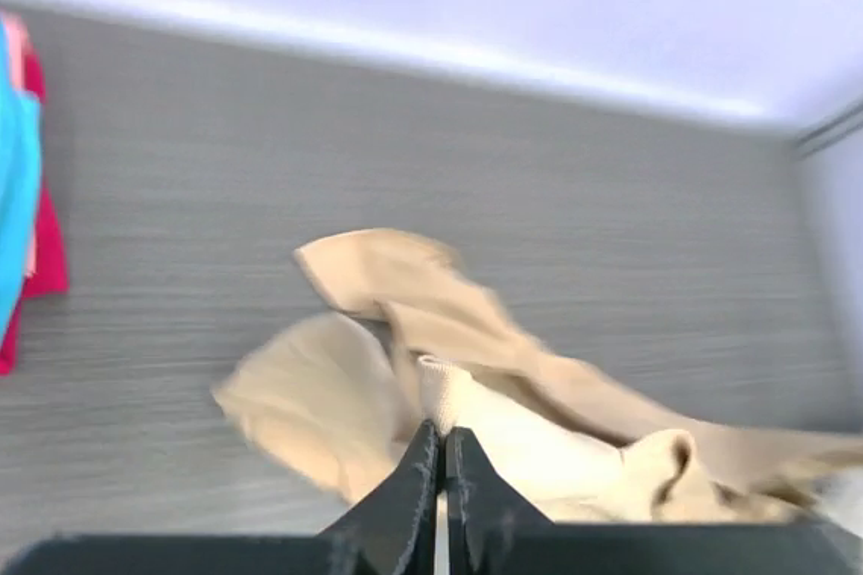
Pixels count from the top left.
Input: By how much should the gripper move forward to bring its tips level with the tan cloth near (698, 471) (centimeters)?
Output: 18.2 cm
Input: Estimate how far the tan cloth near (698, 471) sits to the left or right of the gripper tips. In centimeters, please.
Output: right by 22.0 cm
